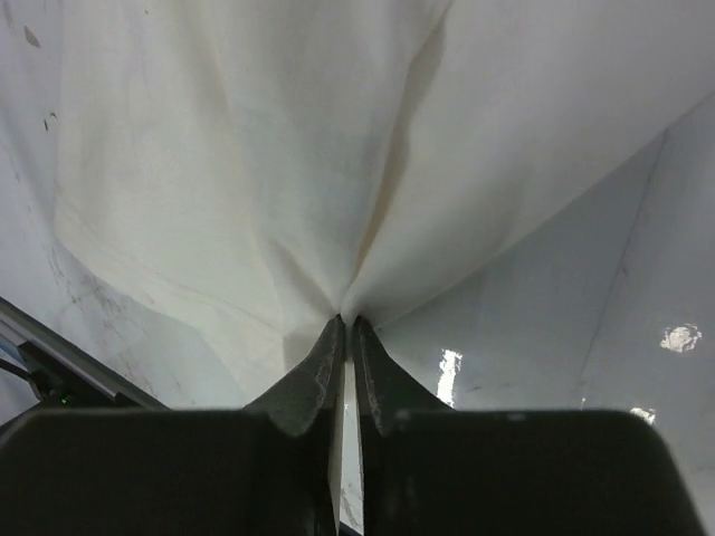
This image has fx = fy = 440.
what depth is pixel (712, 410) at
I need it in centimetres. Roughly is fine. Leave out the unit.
10
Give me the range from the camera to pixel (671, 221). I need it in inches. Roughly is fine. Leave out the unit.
3
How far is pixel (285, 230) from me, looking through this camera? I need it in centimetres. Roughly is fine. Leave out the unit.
15
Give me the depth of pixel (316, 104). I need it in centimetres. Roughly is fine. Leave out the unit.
12
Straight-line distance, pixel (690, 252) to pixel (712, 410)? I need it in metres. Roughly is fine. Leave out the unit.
0.04
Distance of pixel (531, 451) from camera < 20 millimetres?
Nope
